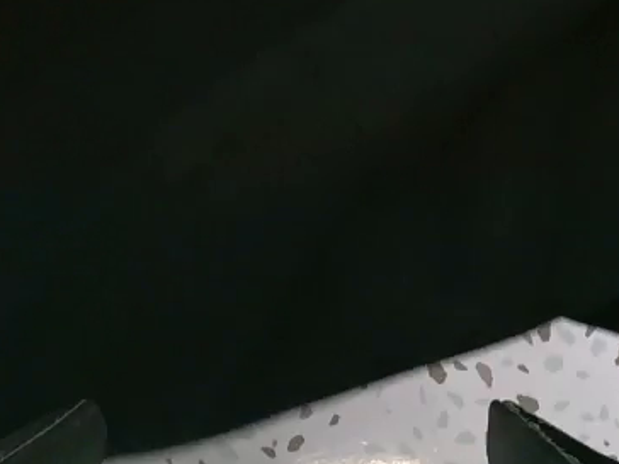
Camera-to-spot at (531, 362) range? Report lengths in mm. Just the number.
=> 506
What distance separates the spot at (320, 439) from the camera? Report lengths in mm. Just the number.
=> 427
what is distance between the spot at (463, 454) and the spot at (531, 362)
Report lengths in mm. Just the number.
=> 102
